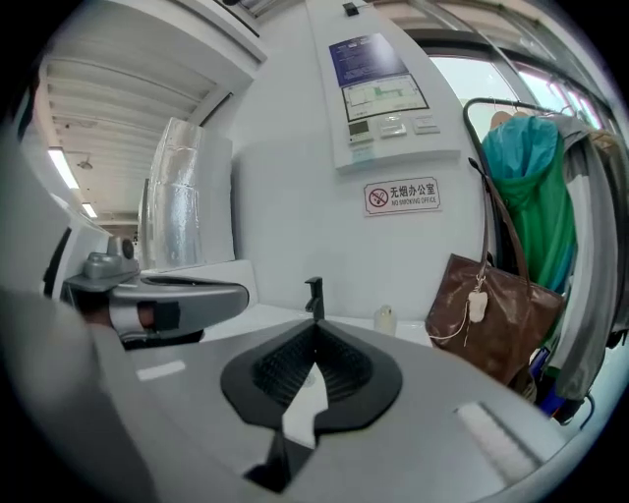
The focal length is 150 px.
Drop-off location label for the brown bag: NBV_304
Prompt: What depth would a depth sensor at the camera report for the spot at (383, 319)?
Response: 37.5 centimeters

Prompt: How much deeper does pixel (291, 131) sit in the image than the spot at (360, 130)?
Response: 16.6 centimeters

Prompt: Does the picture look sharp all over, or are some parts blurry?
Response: Some parts are blurry, especially toward the left edge and lower left corner.

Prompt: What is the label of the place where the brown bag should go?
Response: NBV_304

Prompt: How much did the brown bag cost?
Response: Can't tell from the photo.

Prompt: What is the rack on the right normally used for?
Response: Hanging clothes.

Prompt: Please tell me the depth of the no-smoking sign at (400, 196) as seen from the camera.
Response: 42.6 centimeters

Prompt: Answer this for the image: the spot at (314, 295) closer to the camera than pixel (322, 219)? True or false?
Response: true

